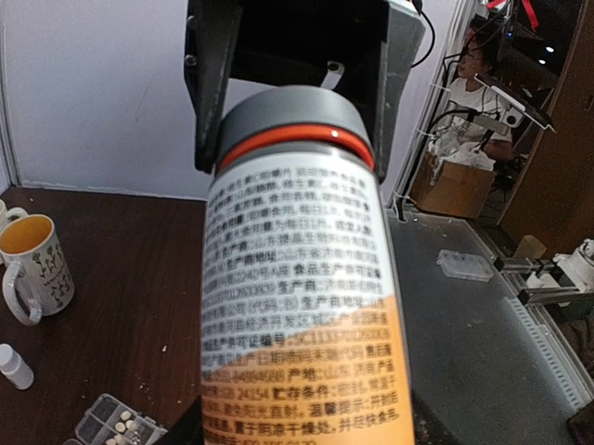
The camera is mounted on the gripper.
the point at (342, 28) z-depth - 11.7 centimeters
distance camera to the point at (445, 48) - 55.5 centimeters
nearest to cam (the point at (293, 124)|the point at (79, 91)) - The point at (293, 124)
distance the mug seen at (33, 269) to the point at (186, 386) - 23.8 centimeters
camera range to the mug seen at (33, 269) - 28.0 centimeters
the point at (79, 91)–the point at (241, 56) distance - 64.1 centimeters
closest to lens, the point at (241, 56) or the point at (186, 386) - The point at (241, 56)
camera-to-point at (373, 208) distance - 7.3 centimeters
